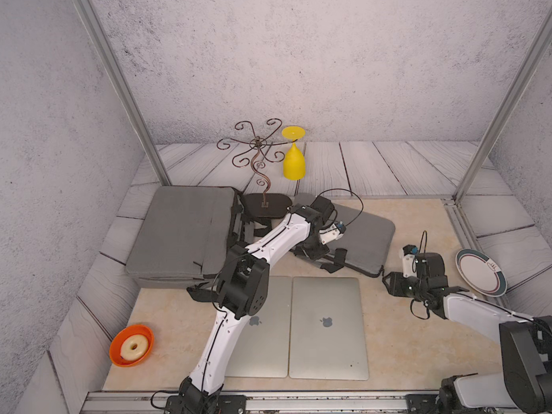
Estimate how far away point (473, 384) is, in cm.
59.3
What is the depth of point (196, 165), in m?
1.155
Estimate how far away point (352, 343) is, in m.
0.847
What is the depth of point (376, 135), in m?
1.063
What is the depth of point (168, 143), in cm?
108.1
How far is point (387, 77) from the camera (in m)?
0.913
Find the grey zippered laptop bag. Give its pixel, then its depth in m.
(186, 235), 1.014 m
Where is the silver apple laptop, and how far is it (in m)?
(255, 349), 1.088 m
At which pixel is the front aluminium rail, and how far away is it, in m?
(370, 411), 0.758 m
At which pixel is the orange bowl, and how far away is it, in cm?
(115, 344), 81.2 cm
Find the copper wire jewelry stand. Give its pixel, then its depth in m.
(264, 205), 1.188 m
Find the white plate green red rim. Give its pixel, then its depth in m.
(481, 273), 1.022 m
